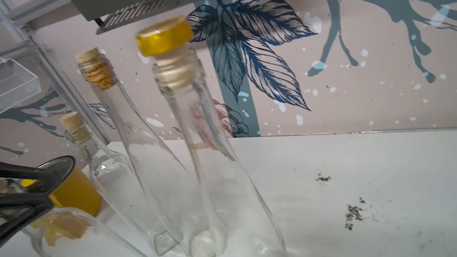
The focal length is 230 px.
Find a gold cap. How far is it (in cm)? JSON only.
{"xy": [167, 34], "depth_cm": 10.9}
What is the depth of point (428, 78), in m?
0.441
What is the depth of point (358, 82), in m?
0.491
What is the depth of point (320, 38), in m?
0.465
